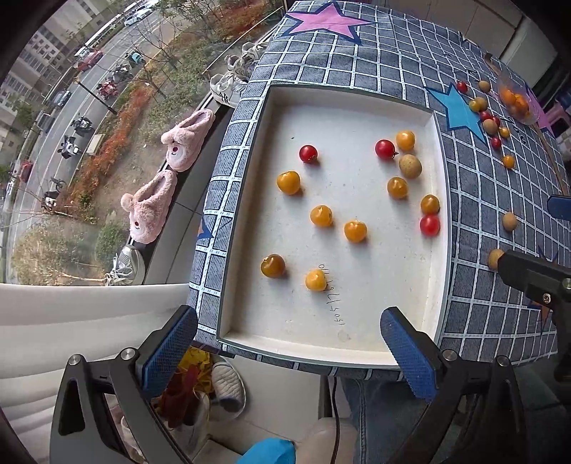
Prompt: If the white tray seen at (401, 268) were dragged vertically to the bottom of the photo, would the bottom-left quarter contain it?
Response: No

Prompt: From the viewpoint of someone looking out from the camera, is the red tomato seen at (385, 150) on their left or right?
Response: Right

